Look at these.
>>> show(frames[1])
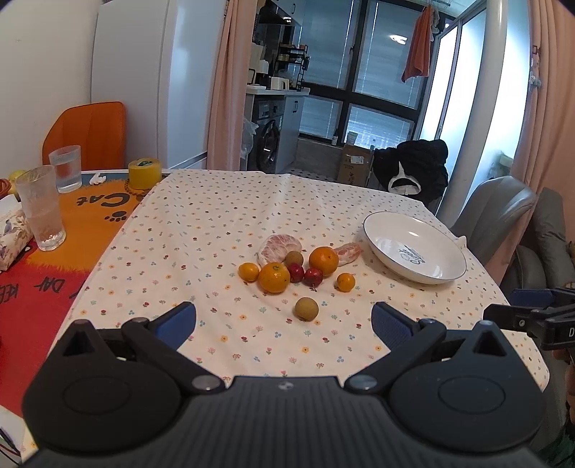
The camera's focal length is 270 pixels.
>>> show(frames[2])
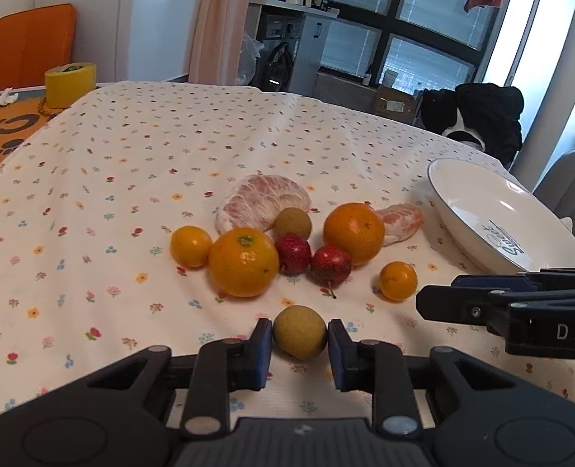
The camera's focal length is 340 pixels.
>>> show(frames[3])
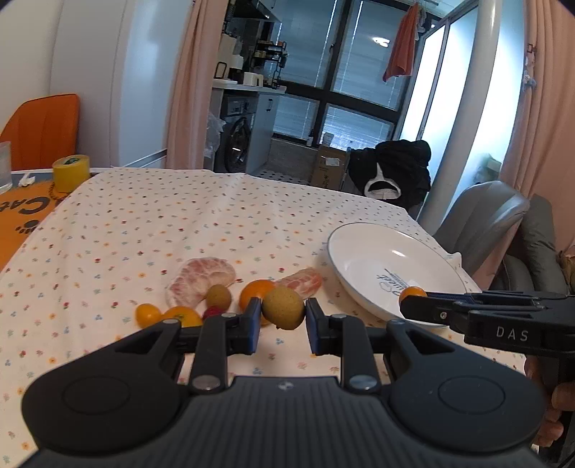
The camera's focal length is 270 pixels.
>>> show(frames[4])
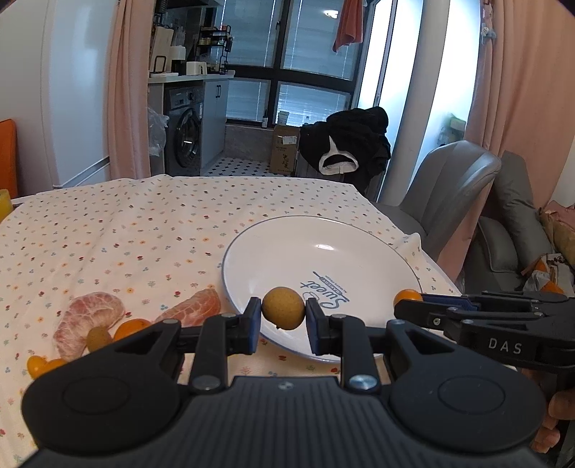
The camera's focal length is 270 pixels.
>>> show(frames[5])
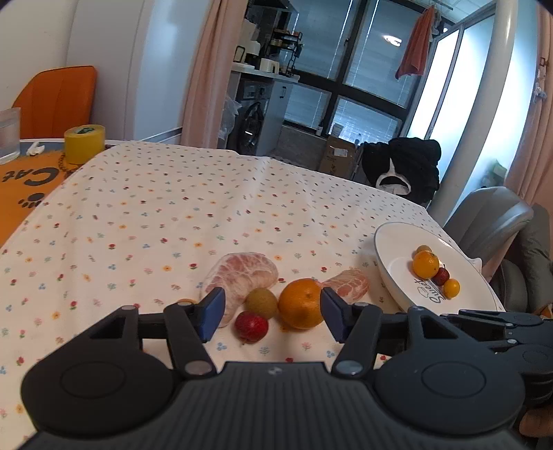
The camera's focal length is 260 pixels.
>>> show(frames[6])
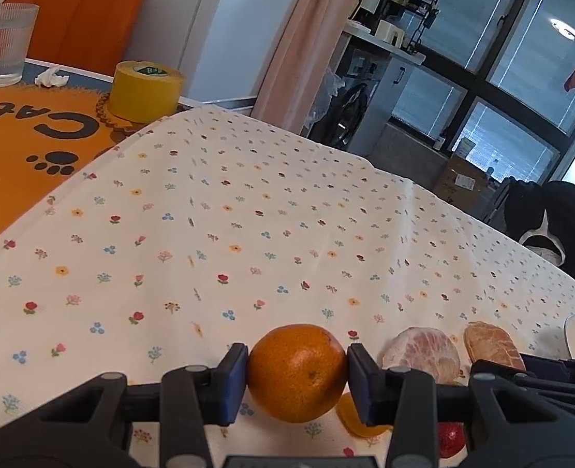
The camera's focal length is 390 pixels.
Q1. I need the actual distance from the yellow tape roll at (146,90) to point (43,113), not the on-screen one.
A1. ~0.113 meters

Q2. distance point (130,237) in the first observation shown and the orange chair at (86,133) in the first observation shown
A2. ~0.911 meters

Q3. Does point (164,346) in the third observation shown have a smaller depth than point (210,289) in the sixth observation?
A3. Yes

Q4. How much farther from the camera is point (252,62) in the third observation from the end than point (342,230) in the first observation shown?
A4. 1.787 meters

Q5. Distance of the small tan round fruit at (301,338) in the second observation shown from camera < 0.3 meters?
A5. Yes

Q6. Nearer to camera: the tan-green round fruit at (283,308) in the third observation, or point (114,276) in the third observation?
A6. The tan-green round fruit at (283,308) in the third observation

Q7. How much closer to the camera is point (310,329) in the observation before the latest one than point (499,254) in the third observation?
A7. 0.797 meters

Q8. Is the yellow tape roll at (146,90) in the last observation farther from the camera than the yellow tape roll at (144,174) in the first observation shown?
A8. No

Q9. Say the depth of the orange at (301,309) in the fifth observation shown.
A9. ~0.189 meters

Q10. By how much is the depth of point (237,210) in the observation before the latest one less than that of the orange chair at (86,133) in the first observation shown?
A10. 0.539 meters

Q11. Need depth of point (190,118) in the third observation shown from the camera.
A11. ~1.102 meters

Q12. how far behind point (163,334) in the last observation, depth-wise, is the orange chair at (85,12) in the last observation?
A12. ~0.589 meters

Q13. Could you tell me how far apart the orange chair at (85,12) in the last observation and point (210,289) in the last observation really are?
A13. ~0.929 meters

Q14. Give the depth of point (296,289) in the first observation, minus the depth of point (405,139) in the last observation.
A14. -2.332 meters

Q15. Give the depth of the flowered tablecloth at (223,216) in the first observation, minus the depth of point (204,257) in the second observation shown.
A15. 0.280 meters

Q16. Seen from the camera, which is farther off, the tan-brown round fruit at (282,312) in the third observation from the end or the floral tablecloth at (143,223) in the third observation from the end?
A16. The floral tablecloth

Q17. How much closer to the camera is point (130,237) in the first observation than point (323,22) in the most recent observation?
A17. 0.694 meters

